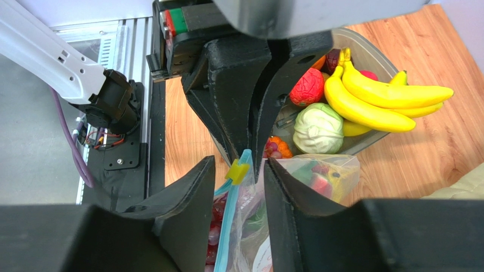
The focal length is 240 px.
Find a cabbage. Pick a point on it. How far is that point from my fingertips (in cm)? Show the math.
Where the fingertips would meet: at (237, 163), depth ≈ 14.9 cm
Cabbage: at (318, 130), depth ≈ 39.6 cm
Ahead = object depth - fingertip depth = 39.6 - 14.9 = 24.7 cm
Right of the fingertips ≈ 13.1 cm
Down from the fingertips ≈ -2.4 cm
Straight-line distance = sqrt(ahead^2 + right^2 + down^2) = sqrt(24.7^2 + 13.1^2 + (-2.4)^2) = 28.1 cm
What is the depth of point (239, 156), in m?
0.15
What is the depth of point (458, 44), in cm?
56.8
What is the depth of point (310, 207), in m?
0.08
